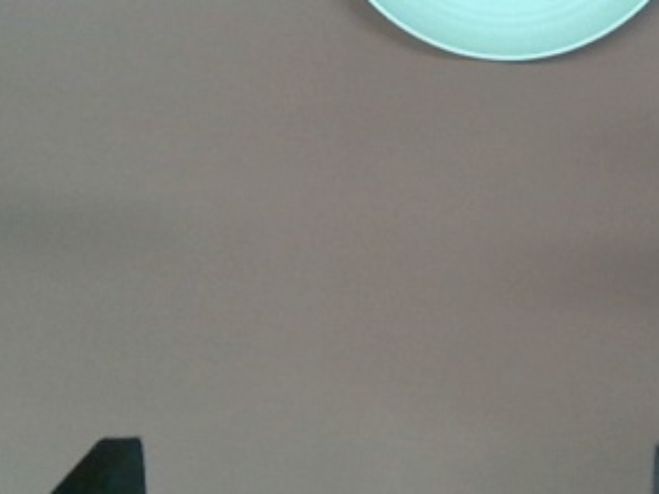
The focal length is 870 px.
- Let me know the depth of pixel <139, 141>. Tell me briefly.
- Pixel <139, 141> lies at roughly 57.3 cm from the camera.
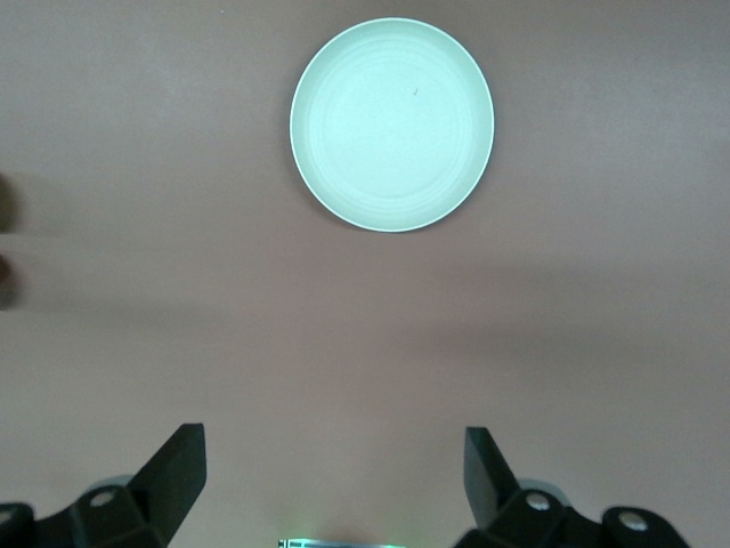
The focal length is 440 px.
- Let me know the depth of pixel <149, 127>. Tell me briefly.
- Pixel <149, 127> lies at roughly 50.7 cm from the camera.
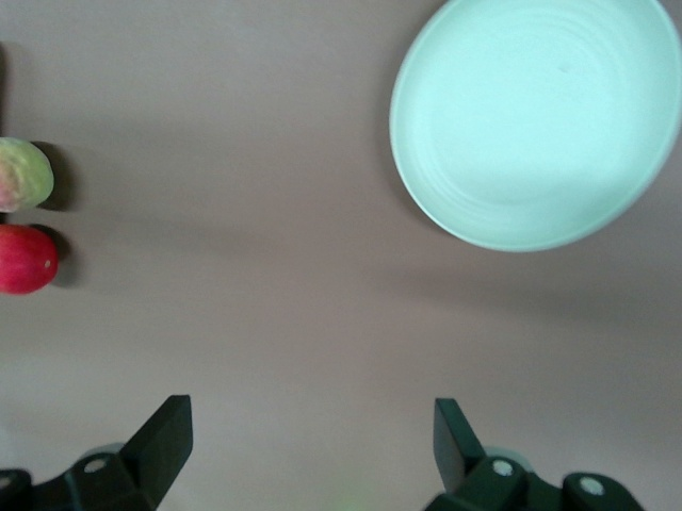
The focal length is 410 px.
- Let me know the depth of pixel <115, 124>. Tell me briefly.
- Pixel <115, 124> lies at roughly 41.4 cm from the camera.
